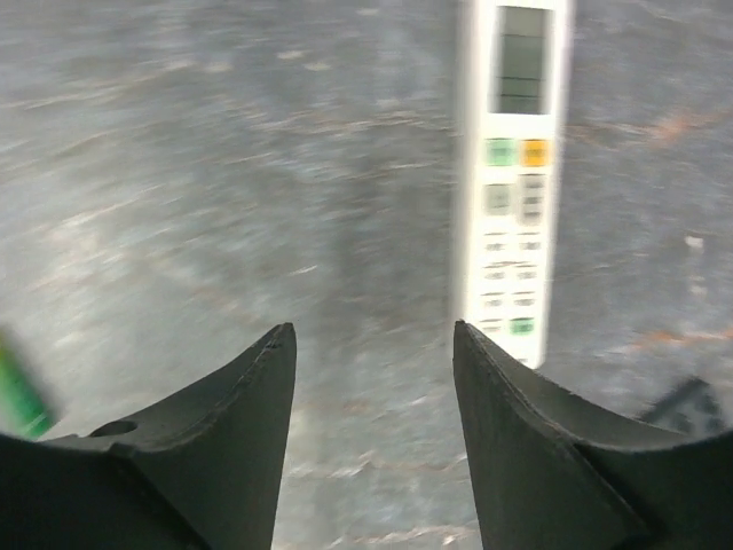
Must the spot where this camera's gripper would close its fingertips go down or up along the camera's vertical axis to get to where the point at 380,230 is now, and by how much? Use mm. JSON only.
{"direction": "up", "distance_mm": 36}

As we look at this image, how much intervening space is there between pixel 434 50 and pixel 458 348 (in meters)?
0.122

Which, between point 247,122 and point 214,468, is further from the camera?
point 247,122

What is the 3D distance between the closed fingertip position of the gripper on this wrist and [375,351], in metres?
0.067

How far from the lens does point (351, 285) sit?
20.7cm

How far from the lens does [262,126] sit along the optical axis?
0.188 metres

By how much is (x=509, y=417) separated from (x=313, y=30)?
0.159 meters

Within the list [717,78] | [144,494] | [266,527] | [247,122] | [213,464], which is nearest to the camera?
[144,494]

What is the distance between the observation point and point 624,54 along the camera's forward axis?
207mm

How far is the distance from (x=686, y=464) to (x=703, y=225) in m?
0.236

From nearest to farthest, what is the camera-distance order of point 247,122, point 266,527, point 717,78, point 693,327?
point 266,527 → point 247,122 → point 717,78 → point 693,327

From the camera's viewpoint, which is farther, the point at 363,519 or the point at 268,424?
the point at 363,519

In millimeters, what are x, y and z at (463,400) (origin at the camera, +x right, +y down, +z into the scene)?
(26, 33, 131)

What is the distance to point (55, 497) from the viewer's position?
0.147 ft

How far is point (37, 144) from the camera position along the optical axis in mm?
177

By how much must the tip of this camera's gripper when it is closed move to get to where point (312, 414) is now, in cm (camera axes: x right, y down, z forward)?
(-2.6, 4.3, 6.6)

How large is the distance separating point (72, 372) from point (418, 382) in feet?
0.463

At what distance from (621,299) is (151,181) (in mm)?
211

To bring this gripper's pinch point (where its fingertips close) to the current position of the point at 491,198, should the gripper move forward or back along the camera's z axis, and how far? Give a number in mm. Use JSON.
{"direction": "forward", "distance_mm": 40}

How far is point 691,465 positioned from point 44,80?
210mm

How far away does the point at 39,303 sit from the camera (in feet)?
0.615

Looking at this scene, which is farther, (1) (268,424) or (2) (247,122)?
(2) (247,122)

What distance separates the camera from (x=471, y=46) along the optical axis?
7.42 inches

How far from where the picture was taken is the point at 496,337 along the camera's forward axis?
203 mm

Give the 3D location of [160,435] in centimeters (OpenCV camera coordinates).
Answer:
(-2.8, 2.2, 6.9)

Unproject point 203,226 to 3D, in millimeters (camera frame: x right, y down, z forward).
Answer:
(-63, -19, 192)

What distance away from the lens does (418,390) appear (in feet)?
0.729
